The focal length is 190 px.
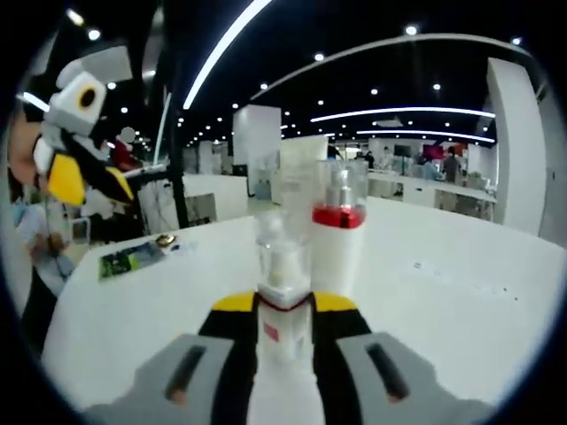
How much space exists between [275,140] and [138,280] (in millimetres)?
4907

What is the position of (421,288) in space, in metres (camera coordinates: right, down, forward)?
(0.200, 0.114, 0.199)

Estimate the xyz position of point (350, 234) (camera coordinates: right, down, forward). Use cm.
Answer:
(4.7, 1.7, 12.6)

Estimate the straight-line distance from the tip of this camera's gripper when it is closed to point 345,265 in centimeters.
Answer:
3.8

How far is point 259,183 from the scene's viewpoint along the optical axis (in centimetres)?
450.0

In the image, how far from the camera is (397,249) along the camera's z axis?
328 millimetres

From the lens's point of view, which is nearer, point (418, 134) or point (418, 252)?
point (418, 252)

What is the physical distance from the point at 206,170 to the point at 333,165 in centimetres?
521.6

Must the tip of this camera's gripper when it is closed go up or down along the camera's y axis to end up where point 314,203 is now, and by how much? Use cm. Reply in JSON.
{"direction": "up", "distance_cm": 6.1}

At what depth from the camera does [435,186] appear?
163.3 cm

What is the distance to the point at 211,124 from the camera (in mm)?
4674

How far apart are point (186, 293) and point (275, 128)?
5.019 meters

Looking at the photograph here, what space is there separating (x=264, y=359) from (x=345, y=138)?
6.154 m

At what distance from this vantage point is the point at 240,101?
4.245 metres

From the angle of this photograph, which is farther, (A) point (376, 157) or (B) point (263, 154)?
(A) point (376, 157)

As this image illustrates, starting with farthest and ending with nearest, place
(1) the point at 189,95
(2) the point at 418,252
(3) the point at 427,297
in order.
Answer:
1. (1) the point at 189,95
2. (2) the point at 418,252
3. (3) the point at 427,297

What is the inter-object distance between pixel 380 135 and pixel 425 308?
628.9cm

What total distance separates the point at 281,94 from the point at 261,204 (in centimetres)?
287.5

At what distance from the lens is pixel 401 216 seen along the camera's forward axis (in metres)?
0.549

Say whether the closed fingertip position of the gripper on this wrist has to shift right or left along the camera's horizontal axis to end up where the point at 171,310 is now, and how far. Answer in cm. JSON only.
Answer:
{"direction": "left", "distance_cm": 15.4}

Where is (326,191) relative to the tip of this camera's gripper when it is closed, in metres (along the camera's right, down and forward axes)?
(0.020, -0.069, 0.008)

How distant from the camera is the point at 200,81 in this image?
255.4 cm

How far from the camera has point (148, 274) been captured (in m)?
0.244

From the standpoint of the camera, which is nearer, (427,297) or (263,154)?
(427,297)

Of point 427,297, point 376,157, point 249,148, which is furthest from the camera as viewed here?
point 376,157

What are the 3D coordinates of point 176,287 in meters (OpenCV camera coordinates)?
(-0.160, 0.114, 0.225)

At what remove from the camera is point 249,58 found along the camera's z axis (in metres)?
2.414
